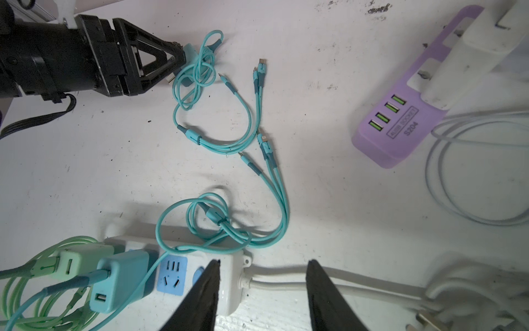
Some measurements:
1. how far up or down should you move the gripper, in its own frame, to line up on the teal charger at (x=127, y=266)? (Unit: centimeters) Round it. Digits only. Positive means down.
7
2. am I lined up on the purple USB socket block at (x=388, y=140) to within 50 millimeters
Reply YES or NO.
NO
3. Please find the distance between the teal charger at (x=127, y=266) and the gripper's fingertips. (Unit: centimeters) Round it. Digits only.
15
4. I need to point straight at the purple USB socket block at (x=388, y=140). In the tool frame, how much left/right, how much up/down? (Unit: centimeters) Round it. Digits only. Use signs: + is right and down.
(11, -3)
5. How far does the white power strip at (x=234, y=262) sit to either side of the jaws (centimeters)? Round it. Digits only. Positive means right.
-3
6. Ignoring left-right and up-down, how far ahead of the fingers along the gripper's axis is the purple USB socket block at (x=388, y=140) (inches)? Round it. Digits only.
4
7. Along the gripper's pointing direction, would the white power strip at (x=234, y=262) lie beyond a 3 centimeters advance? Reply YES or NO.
YES
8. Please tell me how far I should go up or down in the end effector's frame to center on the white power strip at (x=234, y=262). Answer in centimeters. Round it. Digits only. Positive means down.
8
